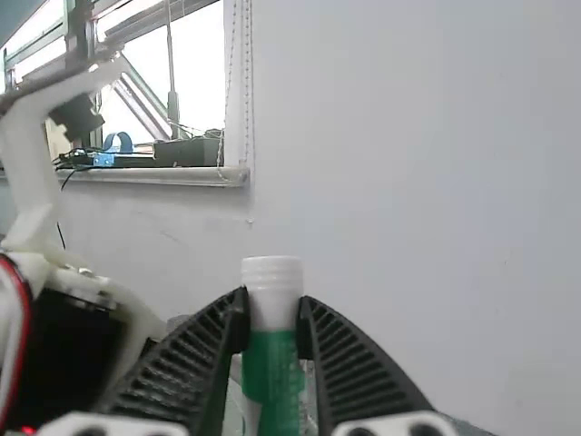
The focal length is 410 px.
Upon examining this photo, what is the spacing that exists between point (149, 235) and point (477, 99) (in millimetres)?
665

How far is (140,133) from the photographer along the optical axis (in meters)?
1.034

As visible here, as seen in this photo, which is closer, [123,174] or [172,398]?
[172,398]

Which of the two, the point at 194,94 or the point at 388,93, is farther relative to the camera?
the point at 194,94

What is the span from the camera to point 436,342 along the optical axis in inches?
17.50

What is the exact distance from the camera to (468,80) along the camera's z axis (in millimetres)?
403

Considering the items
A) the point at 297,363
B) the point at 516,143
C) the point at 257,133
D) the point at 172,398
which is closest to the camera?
the point at 172,398

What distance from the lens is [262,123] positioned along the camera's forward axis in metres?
0.594

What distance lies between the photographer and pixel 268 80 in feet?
1.916

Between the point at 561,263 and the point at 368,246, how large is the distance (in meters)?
0.195

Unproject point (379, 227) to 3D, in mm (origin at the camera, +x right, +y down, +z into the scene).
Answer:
(95, 11, 478)

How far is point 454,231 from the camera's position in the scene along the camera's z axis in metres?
0.424

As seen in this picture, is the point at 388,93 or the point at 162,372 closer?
the point at 162,372

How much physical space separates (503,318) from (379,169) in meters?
0.200

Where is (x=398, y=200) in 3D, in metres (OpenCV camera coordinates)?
(0.112, -0.020, 0.461)

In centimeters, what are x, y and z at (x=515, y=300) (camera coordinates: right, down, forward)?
(20.7, 7.8, 39.4)

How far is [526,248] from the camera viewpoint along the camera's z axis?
1.260ft

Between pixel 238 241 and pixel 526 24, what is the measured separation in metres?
0.460

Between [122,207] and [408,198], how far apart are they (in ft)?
2.229

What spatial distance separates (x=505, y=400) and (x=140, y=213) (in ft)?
2.366

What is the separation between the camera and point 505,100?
1.261 feet

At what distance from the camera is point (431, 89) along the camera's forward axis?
428 mm

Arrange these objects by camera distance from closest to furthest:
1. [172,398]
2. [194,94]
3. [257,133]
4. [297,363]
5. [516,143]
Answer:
1. [172,398]
2. [297,363]
3. [516,143]
4. [257,133]
5. [194,94]
